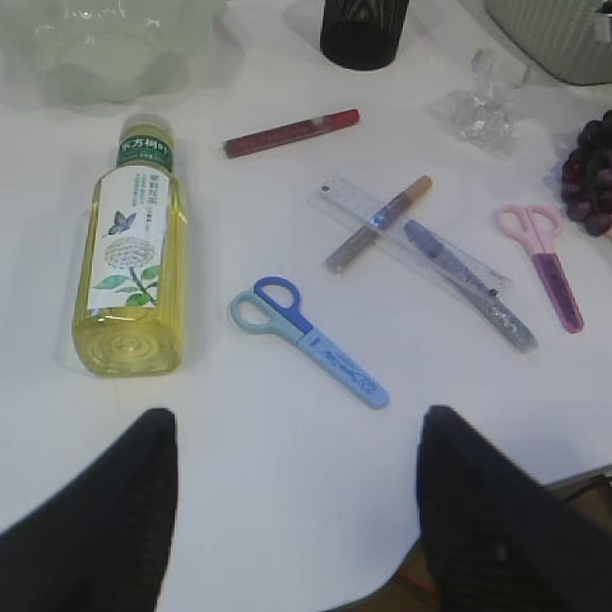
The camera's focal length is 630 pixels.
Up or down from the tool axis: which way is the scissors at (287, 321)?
Down

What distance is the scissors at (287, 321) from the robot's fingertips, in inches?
Roughly 12 inches

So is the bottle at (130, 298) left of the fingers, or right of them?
Left

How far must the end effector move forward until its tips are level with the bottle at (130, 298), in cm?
Roughly 22 centimeters

